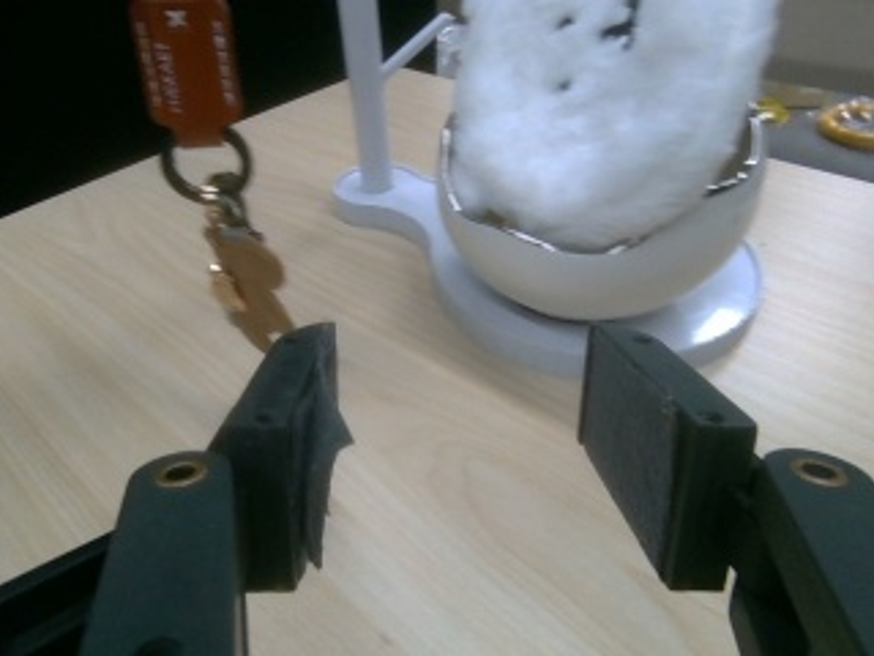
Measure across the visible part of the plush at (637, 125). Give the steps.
Real span ≈ 11.1 cm
Opposite edges: (457, 125), (741, 125)
Span in the image = 741 − 457 = 284 px
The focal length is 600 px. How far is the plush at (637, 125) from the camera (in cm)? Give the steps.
Distance = focal length × real span ÷ span in the image = 600 × 11.1 ÷ 284 = 23.5 cm
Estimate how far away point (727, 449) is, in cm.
7.1
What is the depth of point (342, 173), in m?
0.431
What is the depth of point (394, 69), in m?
0.339
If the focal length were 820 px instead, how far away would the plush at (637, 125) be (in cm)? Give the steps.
Distance = focal length × real span ÷ span in the image = 820 × 11.1 ÷ 284 = 32.0 cm
